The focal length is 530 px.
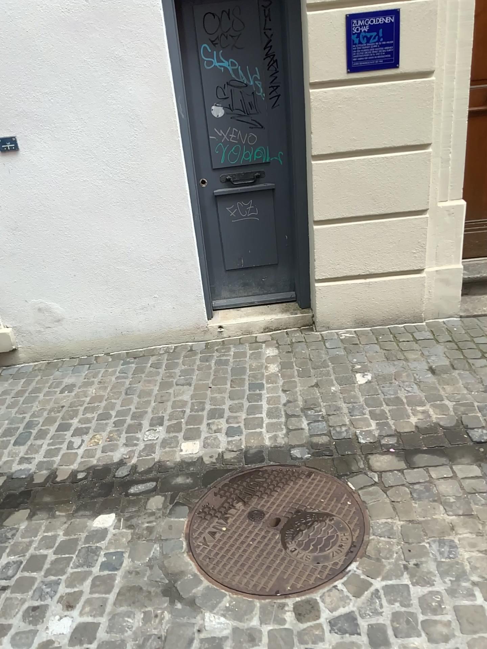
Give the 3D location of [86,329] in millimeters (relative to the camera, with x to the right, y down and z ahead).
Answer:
(-1036, 81, 3547)

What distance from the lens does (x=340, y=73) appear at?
287 cm

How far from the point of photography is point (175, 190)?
10.4ft

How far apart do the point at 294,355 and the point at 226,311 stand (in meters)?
0.66

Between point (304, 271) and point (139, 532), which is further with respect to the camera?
point (304, 271)

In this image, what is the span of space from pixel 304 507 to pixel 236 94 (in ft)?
7.72

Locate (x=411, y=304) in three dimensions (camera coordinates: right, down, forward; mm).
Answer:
(1082, -85, 3434)

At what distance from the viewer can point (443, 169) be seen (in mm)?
3129

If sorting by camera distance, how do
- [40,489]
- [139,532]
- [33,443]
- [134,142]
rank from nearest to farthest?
[139,532] → [40,489] → [33,443] → [134,142]

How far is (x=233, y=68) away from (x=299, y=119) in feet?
1.58

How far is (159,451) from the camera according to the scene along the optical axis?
2631 millimetres

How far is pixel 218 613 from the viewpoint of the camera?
1.75m

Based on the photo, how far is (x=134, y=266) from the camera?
336 cm

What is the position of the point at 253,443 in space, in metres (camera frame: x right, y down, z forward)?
(0.05, 0.61, 2.60)

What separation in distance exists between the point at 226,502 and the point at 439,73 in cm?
246

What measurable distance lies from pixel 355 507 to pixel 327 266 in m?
1.61

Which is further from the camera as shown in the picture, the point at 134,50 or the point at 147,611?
the point at 134,50

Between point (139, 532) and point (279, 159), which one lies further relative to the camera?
point (279, 159)

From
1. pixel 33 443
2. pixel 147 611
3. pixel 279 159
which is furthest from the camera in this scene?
pixel 279 159

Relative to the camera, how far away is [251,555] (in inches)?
77.5

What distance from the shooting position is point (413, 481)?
7.29 ft

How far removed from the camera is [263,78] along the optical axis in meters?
3.15

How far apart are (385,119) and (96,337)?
224 centimetres
